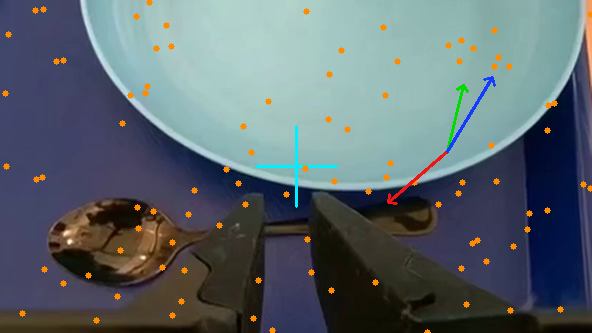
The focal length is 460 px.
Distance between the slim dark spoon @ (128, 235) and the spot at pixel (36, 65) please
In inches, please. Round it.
5 inches
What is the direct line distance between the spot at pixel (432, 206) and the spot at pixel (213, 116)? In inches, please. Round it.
4 inches
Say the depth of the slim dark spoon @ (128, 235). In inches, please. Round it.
8 inches
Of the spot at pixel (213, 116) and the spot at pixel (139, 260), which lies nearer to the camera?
the spot at pixel (139, 260)
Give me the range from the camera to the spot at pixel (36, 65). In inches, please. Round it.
9 inches
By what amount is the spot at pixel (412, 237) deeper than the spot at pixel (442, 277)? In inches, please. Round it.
6 inches
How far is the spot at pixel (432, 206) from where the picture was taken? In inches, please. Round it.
9 inches
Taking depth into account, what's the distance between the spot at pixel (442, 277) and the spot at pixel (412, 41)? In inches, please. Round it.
8 inches
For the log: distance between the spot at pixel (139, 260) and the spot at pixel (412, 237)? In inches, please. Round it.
5 inches
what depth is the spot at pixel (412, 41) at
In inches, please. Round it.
10 inches
